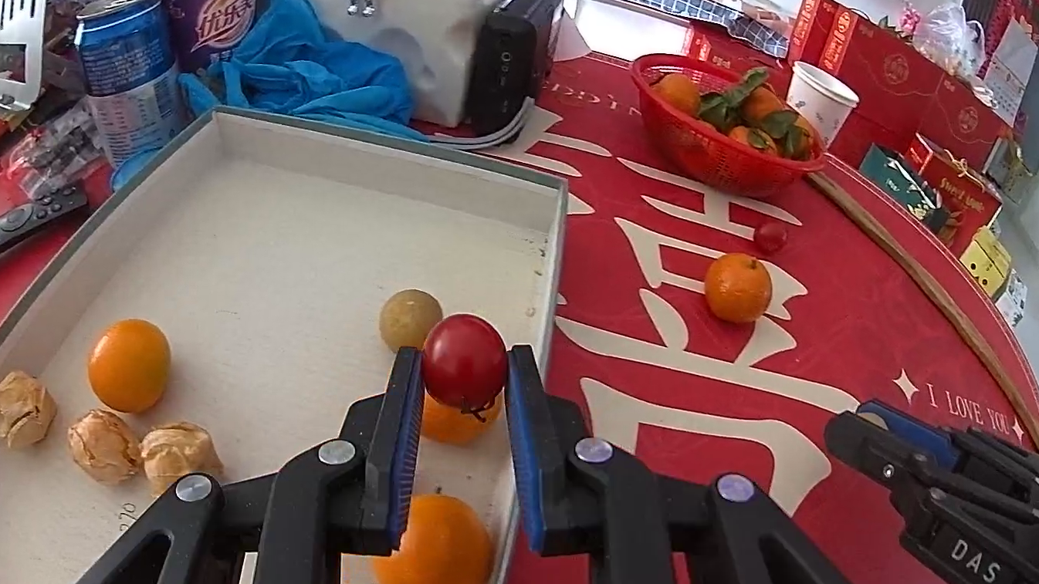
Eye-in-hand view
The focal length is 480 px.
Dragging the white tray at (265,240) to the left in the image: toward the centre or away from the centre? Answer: away from the centre
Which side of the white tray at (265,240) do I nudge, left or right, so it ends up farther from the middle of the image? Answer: right
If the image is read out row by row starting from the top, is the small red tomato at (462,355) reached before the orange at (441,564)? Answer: yes
